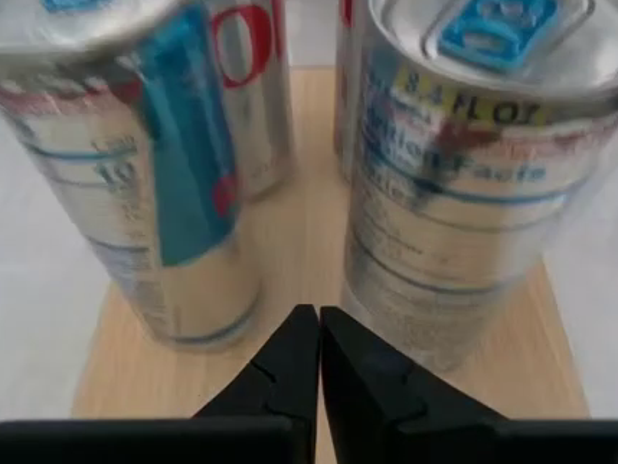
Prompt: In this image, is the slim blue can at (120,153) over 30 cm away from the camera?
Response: No.

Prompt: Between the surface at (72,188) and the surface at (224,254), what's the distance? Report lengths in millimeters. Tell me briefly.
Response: The 3D distance between the surface at (72,188) and the surface at (224,254) comes to 54 mm.

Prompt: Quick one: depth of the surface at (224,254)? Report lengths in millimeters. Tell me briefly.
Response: Looking through the camera, the surface at (224,254) is about 154 mm away.

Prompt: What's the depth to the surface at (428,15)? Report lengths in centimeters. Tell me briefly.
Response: In camera coordinates, the surface at (428,15) has a depth of 9.2 cm.

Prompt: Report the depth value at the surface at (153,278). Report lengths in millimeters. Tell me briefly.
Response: The distance between the lens and the surface at (153,278) is 145 mm.

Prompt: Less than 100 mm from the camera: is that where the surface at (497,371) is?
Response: No.

